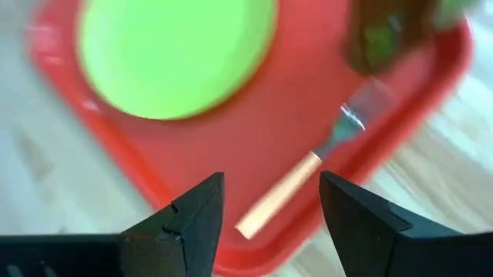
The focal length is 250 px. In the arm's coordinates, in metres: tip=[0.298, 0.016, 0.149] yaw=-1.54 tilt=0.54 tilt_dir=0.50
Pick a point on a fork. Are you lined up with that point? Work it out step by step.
Fork: pixel (280, 192)
Going straight down, the gripper lands at: (300, 174)
Error right in the picture ≈ -0.021 m
Error up in the picture ≈ -0.018 m
Picture right, in the arm's axes = (cos(yaw), sin(yaw)) = (cos(-1.54), sin(-1.54)) = (0.031, -1.000)
Picture up, in the arm's axes = (-sin(yaw), cos(yaw)) = (1.000, 0.031)
Move = error right * picture right + error up * picture up = -0.021 * (0.031, -1.000) + (-0.018) * (1.000, 0.031) = (-0.019, 0.020) m
New position = tip + move = (0.298, 0.016) + (-0.019, 0.020) = (0.279, 0.036) m
Length of the move = sqrt((-0.019)^2 + 0.020^2) = 0.028 m
Lined up (within 0.02 m)? 0.028 >= 0.02, so no
